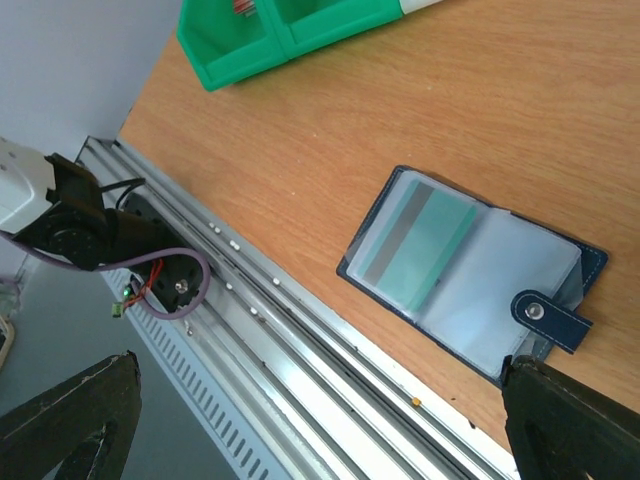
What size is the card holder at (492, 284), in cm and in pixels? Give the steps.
True size ≈ 16.7 cm
Opposite edges: (356, 233), (585, 332)
Size in the image = √((585 − 356)² + (332 − 233)²) = 249 px
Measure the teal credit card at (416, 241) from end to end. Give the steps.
True size ≈ 8.7 cm
Opposite edges: (384, 295), (447, 193)
Size in the image = √((447 − 384)² + (295 − 193)²) = 120 px
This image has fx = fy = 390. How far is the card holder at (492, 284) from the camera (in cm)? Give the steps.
Distance = focal length × true size / size in the image = 390 × 16.7 / 249 = 26.2 cm
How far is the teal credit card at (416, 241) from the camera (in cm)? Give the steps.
Distance = focal length × true size / size in the image = 390 × 8.7 / 120 = 28.3 cm
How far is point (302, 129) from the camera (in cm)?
39.6
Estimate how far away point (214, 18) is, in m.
0.459
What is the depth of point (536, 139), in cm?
27.1
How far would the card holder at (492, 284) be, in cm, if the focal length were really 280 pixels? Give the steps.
Distance = focal length × true size / size in the image = 280 × 16.7 / 249 = 18.8 cm
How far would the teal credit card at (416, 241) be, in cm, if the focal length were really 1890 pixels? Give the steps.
Distance = focal length × true size / size in the image = 1890 × 8.7 / 120 = 137.0 cm
